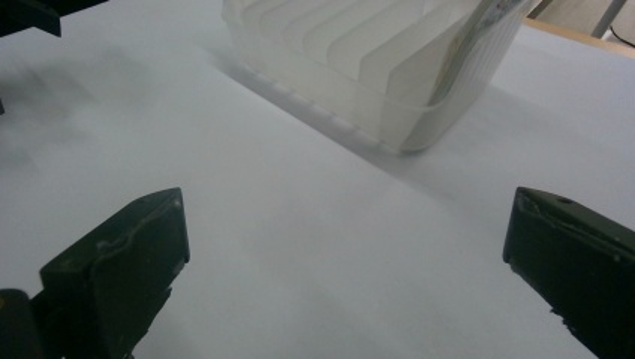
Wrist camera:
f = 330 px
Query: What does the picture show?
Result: A robot gripper's dark jaws are over a white surface, with a translucent plastic container near the top of the view.
Query: I want to know how far the surface at (391,207) is from the surface at (601,211). Give it in cm.
Result: ~13.3 cm
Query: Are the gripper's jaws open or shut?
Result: Open
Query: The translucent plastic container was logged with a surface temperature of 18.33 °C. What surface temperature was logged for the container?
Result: 18.33 °C
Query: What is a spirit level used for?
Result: Checking whether a surface is level
Query: what's the real distance the surface at (551,121) to the point located at (469,38)
Give it in cm.
Result: ~13.4 cm
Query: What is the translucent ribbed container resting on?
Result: It is resting on a white tabletop.
